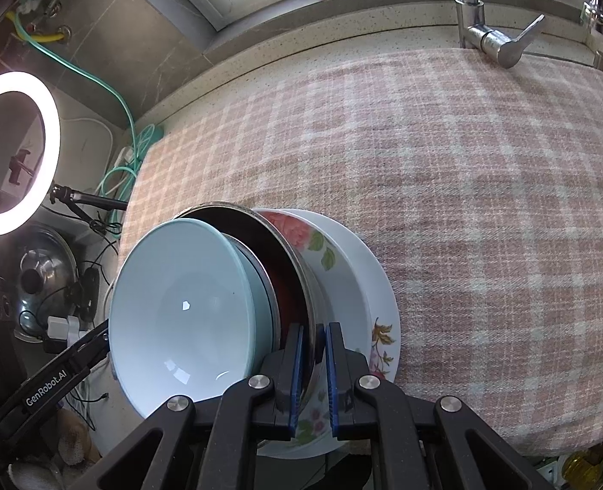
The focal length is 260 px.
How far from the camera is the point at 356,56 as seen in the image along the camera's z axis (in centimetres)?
33.3

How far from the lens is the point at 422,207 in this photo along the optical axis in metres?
0.195

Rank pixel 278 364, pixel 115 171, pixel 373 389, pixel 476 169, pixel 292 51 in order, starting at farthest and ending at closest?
pixel 115 171 → pixel 292 51 → pixel 476 169 → pixel 278 364 → pixel 373 389

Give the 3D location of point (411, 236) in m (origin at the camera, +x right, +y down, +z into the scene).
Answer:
(0.085, -0.008, 0.192)

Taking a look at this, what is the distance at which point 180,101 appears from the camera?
50.5cm

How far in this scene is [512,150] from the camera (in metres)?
0.169

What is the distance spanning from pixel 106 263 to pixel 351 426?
0.613 meters

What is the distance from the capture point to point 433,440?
5.6 cm

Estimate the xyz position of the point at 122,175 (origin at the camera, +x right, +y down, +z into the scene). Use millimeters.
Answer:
(-428, -172, 513)

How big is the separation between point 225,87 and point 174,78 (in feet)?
0.428

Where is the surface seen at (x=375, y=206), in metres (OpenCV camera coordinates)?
(0.061, -0.032, 0.211)

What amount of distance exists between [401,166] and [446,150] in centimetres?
4.5

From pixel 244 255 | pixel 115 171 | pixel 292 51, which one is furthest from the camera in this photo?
pixel 115 171

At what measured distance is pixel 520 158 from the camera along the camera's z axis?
16.4 cm

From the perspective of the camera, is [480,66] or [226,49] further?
[226,49]

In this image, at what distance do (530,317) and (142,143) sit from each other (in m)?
0.715

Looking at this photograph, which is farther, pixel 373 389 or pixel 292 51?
pixel 292 51

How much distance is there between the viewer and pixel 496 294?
5.93 inches

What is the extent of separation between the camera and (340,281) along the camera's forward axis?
0.160 metres

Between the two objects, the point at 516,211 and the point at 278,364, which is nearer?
the point at 278,364

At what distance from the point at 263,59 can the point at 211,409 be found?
1.770 feet

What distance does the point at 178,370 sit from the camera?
126 mm

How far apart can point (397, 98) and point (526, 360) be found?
26.9 cm
